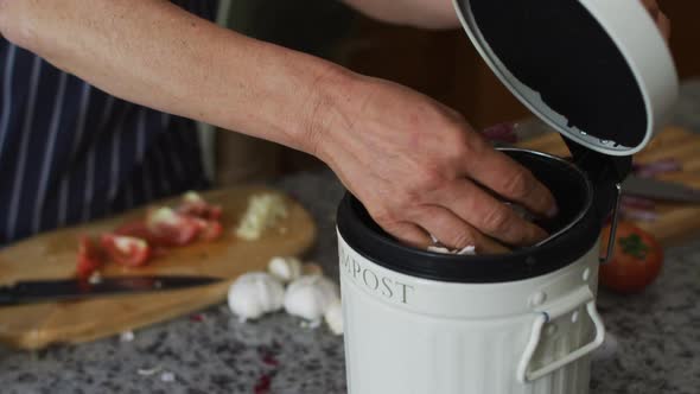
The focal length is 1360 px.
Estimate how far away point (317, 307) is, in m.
1.218
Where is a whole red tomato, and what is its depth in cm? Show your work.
Location: (630, 259)
Endpoints: (623, 292), (637, 227)
Span in pixels = √((637 - 623)² + (292 - 227)²) = 66 px
Physical span ≈ 6.0 cm
Depth = focal length × physical span / span in pixels = 1360 × 6.0 / 66 = 123.6 cm
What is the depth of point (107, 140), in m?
1.481
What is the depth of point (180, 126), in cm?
154.3
